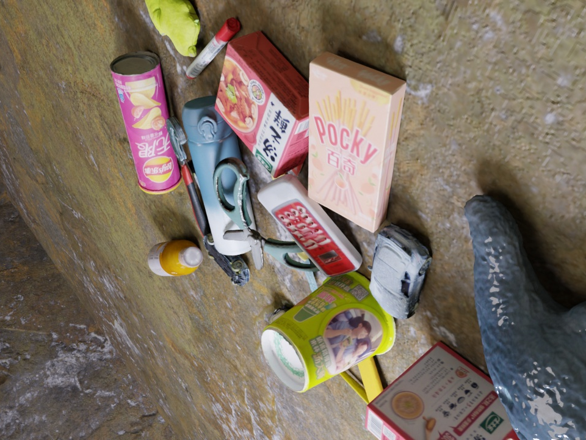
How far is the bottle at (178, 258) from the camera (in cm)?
105.5
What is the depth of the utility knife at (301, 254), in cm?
69.2
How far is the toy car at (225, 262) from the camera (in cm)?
89.9
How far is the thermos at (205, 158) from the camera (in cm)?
73.2
